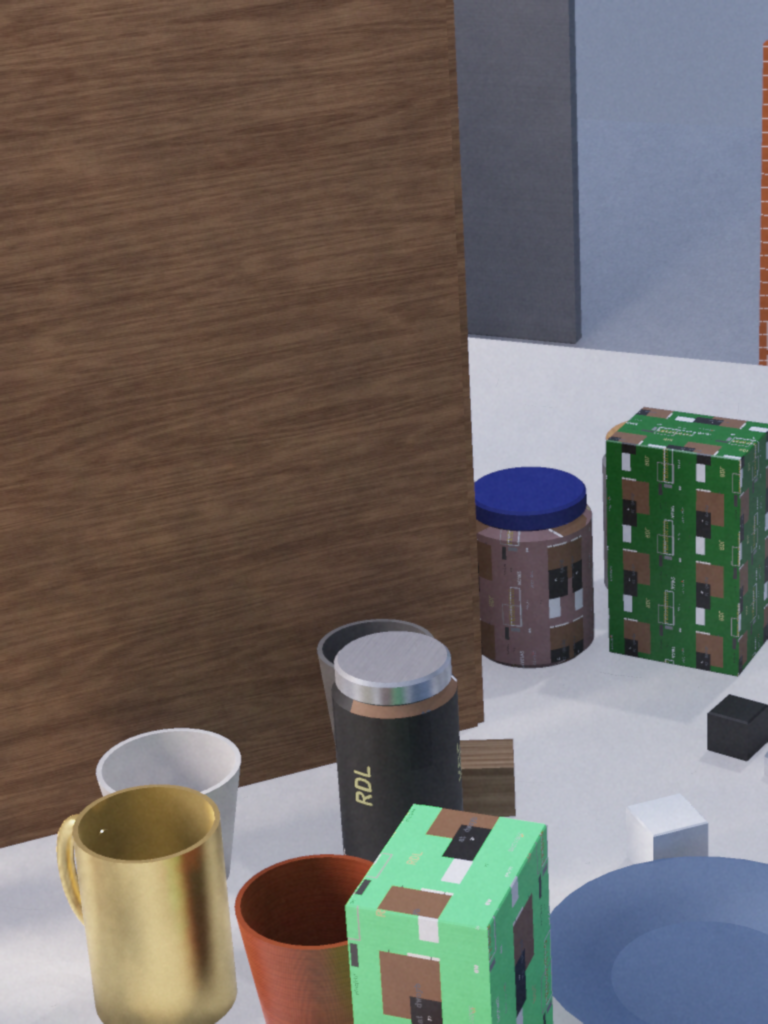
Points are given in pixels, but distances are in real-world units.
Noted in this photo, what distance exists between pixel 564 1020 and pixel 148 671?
1.140ft

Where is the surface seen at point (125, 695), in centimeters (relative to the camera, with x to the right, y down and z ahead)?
(-15.9, 11.3, 136.1)

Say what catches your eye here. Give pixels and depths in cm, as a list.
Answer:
- cube (737,727): 140.4 cm
- jar (393,735): 124.7 cm

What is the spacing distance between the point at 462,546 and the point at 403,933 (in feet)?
1.463

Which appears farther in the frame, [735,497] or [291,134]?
[735,497]

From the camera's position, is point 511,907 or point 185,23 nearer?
point 511,907

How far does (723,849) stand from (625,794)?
8.5 centimetres

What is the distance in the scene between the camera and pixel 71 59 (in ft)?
3.957

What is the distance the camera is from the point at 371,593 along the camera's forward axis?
55.21 inches

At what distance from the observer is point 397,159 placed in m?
1.301

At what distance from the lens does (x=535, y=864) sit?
1.051 meters

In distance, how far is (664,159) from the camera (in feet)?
18.176

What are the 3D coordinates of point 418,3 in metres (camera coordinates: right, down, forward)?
(0.020, -0.292, 1.271)

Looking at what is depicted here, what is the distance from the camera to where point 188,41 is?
1.227 meters

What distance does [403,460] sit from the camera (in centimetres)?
137.6

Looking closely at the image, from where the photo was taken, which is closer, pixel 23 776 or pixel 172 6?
pixel 172 6

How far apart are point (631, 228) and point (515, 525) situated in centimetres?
362.0

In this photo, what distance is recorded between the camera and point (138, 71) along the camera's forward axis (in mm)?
1223
